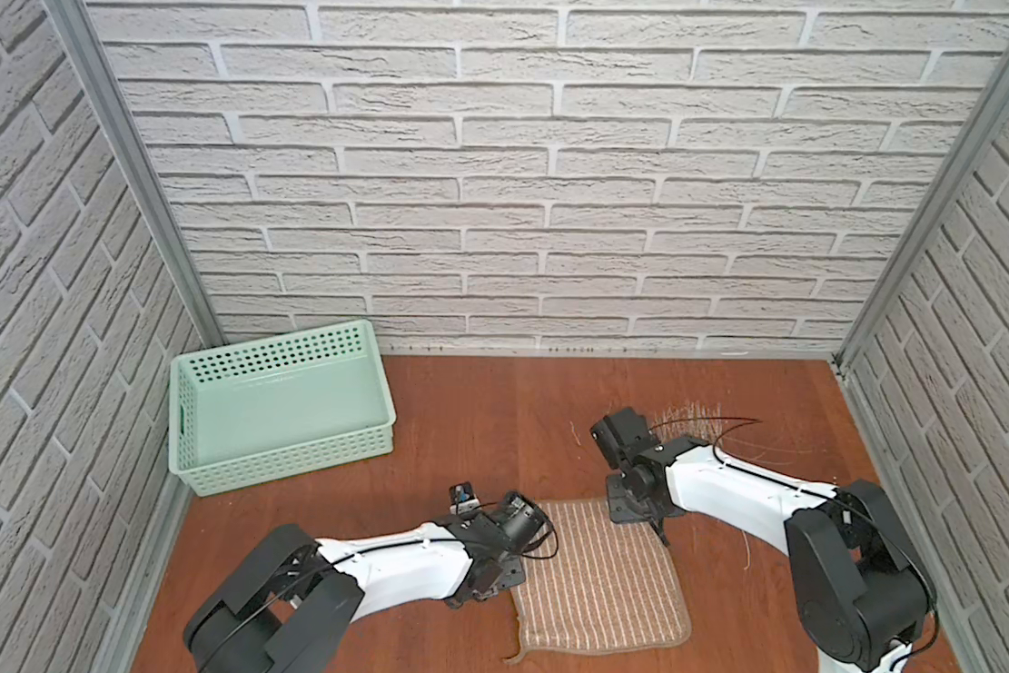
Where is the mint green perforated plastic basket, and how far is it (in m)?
(307, 400), 1.179 m
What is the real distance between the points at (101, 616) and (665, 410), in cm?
92.7
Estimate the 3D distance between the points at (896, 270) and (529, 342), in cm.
63.1
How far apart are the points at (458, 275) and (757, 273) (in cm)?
51.6
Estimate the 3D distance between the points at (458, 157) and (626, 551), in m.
0.63
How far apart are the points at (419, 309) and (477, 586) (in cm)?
64.2
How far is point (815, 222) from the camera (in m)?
1.06
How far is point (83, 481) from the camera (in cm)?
86.6
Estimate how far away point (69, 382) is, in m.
0.83
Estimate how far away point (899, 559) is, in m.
0.54
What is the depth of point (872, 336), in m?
1.20
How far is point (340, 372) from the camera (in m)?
1.20
